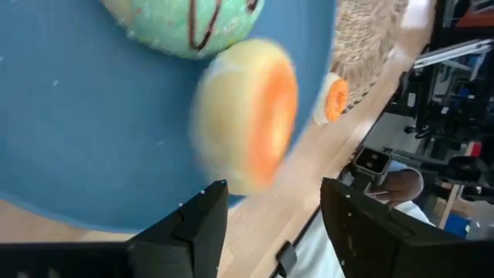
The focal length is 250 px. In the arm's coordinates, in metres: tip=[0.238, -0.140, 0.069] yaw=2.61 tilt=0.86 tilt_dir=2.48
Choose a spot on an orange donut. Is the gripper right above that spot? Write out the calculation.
Orange donut: pixel (248, 114)
Where the gripper would land: (228, 164)
Error right in the image ~ 0.008 m
Error up in the image ~ 0.027 m
Image right, in the arm's axes = (cos(yaw), sin(yaw)) = (cos(2.61), sin(2.61)) = (-0.862, 0.507)
Image up, in the arm's axes = (-sin(yaw), cos(yaw)) = (-0.507, -0.862)
Move = error right * image right + error up * image up = 0.008 * (-0.862, 0.507) + 0.027 * (-0.507, -0.862) = (-0.021, -0.019) m
Goal = tip + move = (0.238, -0.140) + (-0.021, -0.019) = (0.217, -0.159) m
Length of the move = sqrt((-0.021)**2 + (-0.019)**2) = 0.028 m
Lined up (within 0.02 m)? 0.028 >= 0.02, so no
